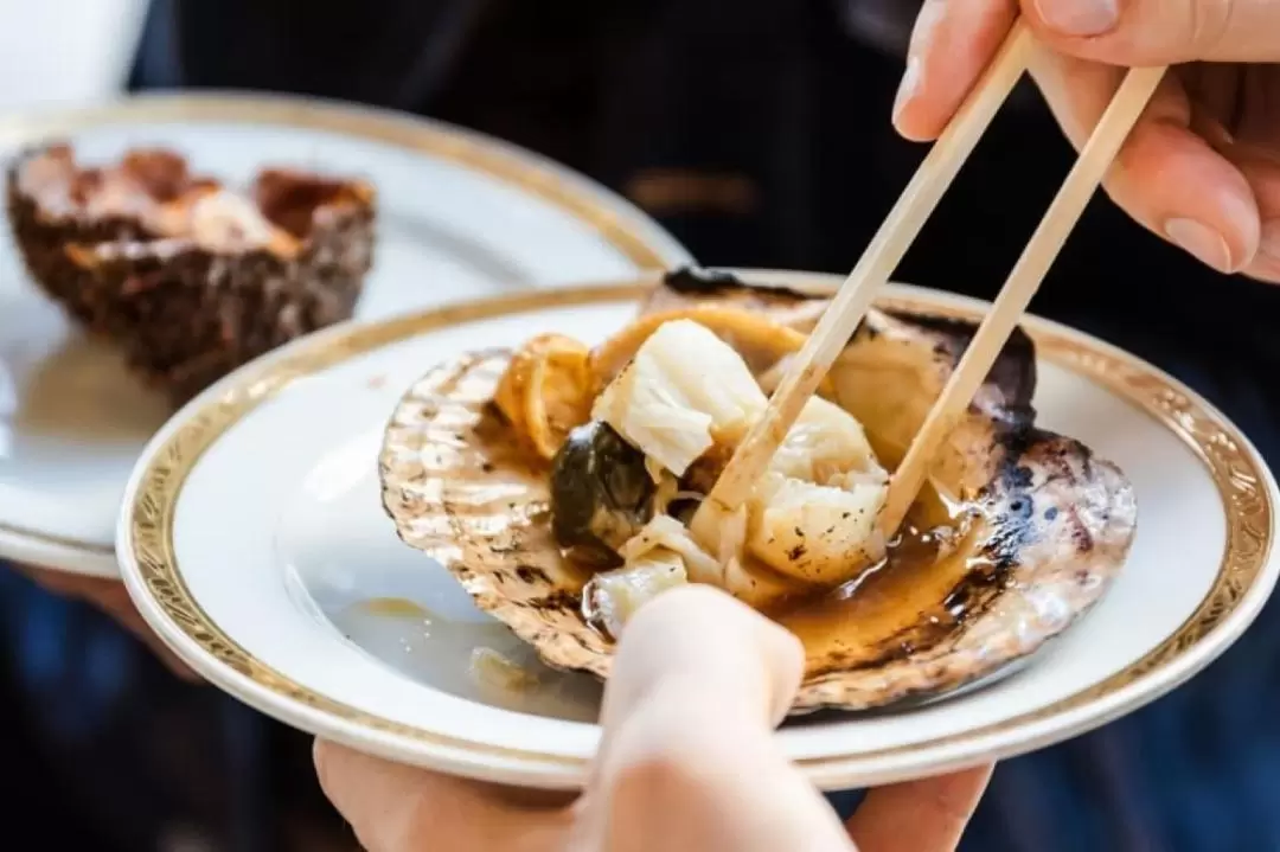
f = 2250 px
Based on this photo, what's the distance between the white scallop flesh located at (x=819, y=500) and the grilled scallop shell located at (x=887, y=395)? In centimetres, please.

The segment joining the white scallop flesh located at (x=819, y=500) and the grilled scallop shell located at (x=887, y=395) has a length of 4.1 centimetres.

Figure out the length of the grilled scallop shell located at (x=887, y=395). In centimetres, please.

The overall length of the grilled scallop shell located at (x=887, y=395) works out to 12.5 centimetres.

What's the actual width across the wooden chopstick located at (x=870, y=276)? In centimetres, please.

For the wooden chopstick located at (x=870, y=276), the width is 0.5 centimetres.

